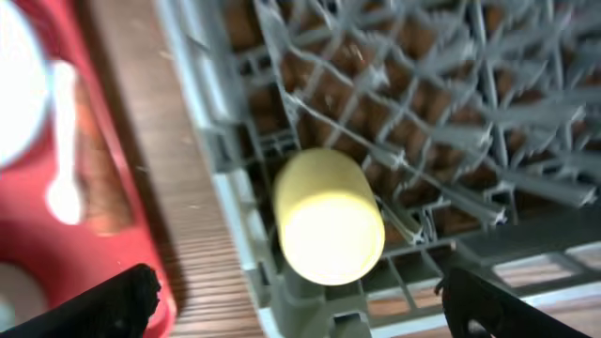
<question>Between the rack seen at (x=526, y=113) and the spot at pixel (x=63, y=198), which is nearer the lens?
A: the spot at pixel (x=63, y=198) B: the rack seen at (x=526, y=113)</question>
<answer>B: the rack seen at (x=526, y=113)</answer>
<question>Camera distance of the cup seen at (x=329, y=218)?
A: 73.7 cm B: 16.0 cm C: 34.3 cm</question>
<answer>B: 16.0 cm</answer>
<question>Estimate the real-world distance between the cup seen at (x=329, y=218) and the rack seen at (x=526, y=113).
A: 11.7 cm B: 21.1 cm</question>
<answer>B: 21.1 cm</answer>
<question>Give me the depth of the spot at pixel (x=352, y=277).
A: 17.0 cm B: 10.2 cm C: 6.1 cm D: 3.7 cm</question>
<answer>A: 17.0 cm</answer>
